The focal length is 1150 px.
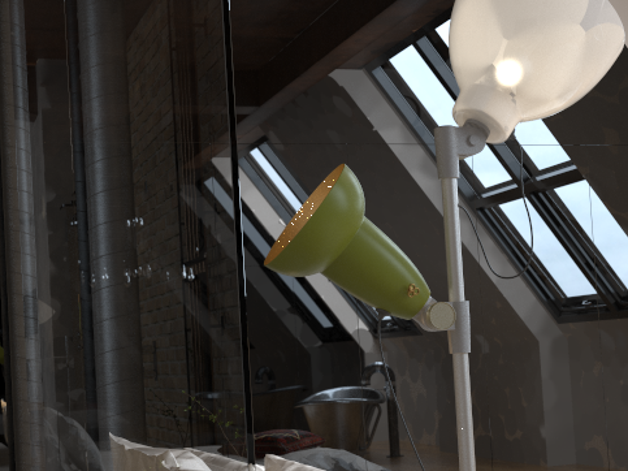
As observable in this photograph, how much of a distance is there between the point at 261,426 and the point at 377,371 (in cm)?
63

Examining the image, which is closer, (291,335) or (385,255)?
(385,255)

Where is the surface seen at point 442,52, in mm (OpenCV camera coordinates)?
(637, -900, 5766)

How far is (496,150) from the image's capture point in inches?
228

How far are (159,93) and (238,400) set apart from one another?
23.6 inches

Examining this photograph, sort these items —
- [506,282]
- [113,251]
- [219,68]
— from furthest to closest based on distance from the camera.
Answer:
[506,282] > [113,251] > [219,68]

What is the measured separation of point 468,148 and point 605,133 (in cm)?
454

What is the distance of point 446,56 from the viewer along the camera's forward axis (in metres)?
5.77

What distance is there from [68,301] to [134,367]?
0.89 meters

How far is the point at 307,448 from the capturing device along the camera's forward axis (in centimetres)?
530

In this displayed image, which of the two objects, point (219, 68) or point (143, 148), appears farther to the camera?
point (143, 148)

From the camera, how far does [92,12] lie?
2.42 m

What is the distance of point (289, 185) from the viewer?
5.42m

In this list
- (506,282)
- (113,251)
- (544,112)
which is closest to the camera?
(544,112)

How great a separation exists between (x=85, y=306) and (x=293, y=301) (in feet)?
8.97

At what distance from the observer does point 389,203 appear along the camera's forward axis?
558 cm

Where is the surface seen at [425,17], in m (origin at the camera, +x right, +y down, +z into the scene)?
(0.55, -1.07, 5.75)

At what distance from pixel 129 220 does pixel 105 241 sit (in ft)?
0.89

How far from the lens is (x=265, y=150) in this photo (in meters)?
5.40

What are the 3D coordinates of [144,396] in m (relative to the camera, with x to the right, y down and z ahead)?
(-0.30, 0.28, 2.01)

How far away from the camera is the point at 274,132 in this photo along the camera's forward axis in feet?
17.8

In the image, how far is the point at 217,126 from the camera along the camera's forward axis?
150cm

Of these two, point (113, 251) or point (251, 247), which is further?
point (251, 247)
